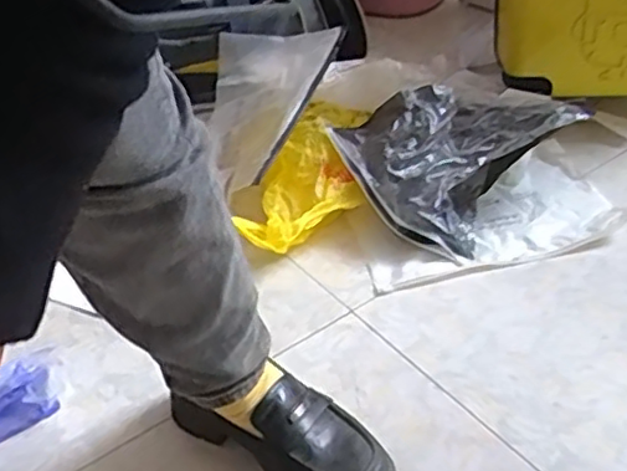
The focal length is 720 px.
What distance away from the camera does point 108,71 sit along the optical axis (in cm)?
30.2

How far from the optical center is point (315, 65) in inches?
43.73

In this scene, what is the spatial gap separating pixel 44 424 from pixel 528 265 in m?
0.564

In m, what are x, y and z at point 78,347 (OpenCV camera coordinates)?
(-0.257, 0.122, 0.838)

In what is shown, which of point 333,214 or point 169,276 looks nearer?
point 169,276

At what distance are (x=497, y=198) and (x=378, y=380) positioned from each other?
0.354 metres

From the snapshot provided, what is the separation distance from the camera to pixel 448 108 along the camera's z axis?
98.1 centimetres

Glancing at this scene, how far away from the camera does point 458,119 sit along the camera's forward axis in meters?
1.001

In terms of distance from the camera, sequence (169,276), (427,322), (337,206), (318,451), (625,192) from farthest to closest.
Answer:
1. (625,192)
2. (337,206)
3. (427,322)
4. (318,451)
5. (169,276)

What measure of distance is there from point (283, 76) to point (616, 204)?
532 mm

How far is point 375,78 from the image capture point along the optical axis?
3.528 ft

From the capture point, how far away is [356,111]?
1.082 metres

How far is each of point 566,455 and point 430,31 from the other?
1101 millimetres

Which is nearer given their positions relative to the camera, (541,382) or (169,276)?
(169,276)

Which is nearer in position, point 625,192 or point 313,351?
point 313,351

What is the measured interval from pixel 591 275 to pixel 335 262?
0.316 meters

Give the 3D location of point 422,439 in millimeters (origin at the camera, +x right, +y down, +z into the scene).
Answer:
(106, 197, 702)

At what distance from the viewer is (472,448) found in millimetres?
689

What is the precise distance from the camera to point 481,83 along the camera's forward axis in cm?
116.2

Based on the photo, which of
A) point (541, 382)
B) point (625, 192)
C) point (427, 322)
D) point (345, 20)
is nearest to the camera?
point (541, 382)

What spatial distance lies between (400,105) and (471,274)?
0.252m

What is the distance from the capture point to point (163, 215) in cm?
45.4

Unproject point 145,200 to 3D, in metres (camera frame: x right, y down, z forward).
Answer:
(-0.097, -0.021, 0.438)
